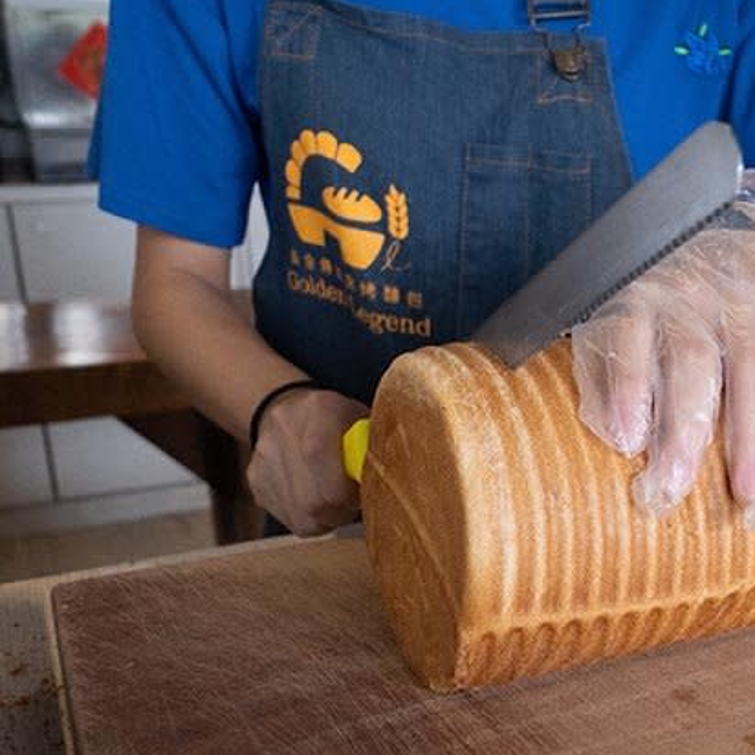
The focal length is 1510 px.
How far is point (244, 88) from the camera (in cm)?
92.0
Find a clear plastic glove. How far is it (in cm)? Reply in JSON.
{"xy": [728, 350], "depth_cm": 68.1}
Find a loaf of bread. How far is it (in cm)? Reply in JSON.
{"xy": [614, 570], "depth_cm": 68.2}
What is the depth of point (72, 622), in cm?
74.9
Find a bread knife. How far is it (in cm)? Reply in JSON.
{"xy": [605, 255], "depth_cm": 61.9}
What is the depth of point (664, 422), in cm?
67.1
